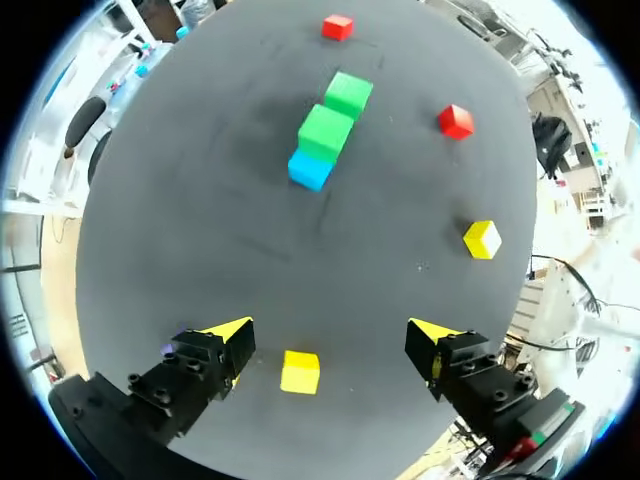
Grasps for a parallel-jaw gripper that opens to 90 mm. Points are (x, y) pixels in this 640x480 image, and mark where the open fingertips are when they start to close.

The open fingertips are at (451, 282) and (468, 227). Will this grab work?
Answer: No

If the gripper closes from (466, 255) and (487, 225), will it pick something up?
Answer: Yes

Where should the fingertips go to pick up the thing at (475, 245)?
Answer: [[462, 215], [490, 262]]

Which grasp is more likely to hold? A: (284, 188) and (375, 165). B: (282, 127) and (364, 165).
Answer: B

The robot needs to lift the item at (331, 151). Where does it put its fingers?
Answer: [[288, 139], [349, 167]]

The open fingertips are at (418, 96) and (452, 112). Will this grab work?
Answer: No

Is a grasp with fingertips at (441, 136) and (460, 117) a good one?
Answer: Yes

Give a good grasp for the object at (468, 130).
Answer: [[431, 108], [470, 143]]

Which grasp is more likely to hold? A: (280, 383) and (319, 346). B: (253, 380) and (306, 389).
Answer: A

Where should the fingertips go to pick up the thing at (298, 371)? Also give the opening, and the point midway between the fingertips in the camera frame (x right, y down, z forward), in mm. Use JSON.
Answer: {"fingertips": [[271, 363], [327, 370]], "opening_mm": 54, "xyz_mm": [-28, 117, 174]}

